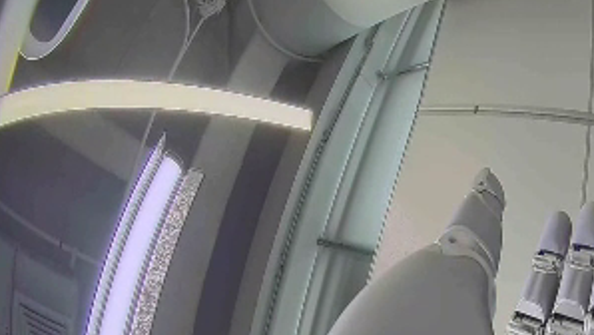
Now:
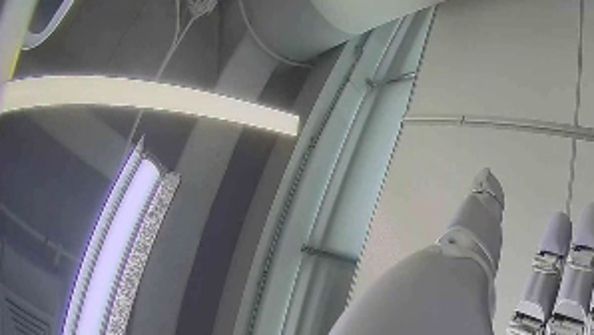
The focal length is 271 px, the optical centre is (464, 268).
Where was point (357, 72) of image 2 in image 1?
[368, 65]
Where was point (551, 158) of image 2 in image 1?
[565, 146]
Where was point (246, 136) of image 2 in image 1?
[259, 132]
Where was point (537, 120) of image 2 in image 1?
[551, 108]
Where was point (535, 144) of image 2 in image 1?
[549, 132]
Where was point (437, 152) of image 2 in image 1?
[452, 142]
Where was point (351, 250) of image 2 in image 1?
[367, 241]
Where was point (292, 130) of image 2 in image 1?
[304, 124]
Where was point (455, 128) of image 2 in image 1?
[469, 118]
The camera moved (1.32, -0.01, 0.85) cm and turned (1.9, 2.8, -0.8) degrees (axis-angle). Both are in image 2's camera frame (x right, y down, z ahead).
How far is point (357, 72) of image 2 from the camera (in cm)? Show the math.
Same point in image 1: (368, 65)
Lens distortion: too large to triangulate
Estimated depth ~ 176.7 cm
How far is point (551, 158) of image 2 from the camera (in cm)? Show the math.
Same point in image 1: (565, 146)
Lens distortion: too large to triangulate
Estimated depth ~ 87.1 cm
